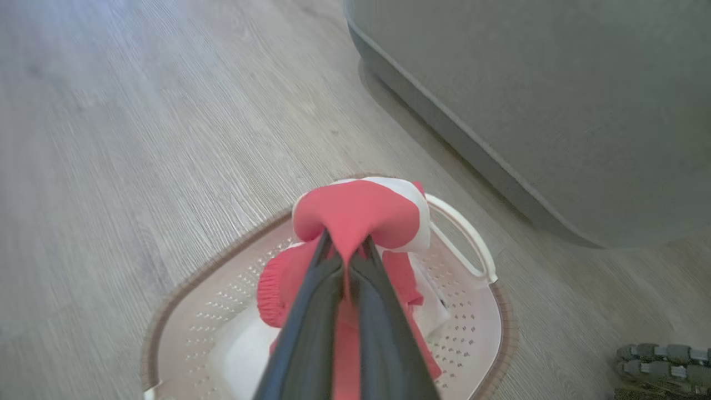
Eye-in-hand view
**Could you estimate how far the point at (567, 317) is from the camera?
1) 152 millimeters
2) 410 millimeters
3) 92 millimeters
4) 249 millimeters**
2

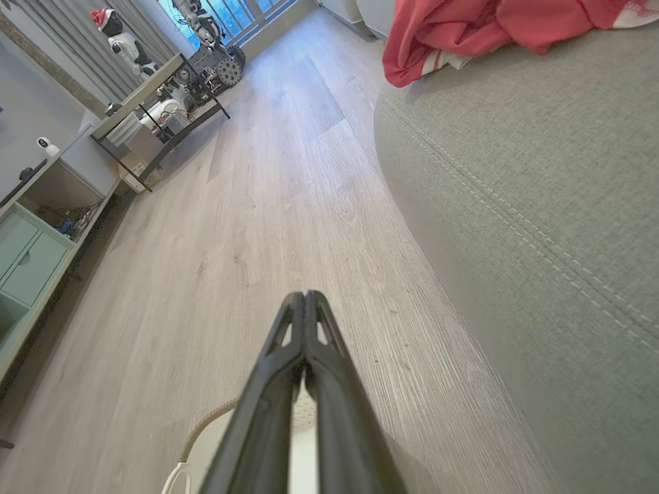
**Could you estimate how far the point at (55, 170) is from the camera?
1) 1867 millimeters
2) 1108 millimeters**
1

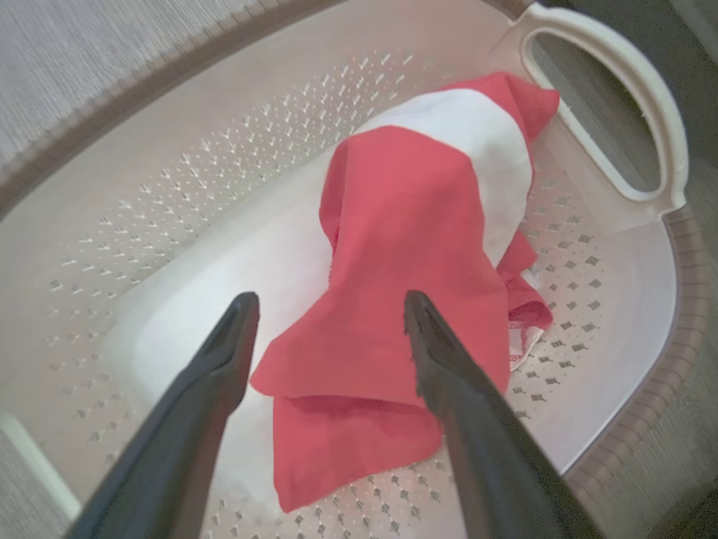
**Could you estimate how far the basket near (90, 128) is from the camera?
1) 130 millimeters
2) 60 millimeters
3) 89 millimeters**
1

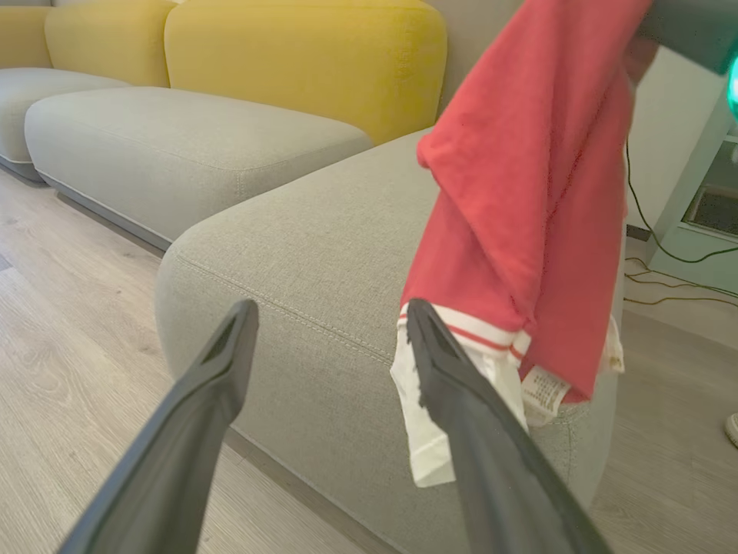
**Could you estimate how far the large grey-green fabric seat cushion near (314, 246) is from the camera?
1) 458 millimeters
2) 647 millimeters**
1

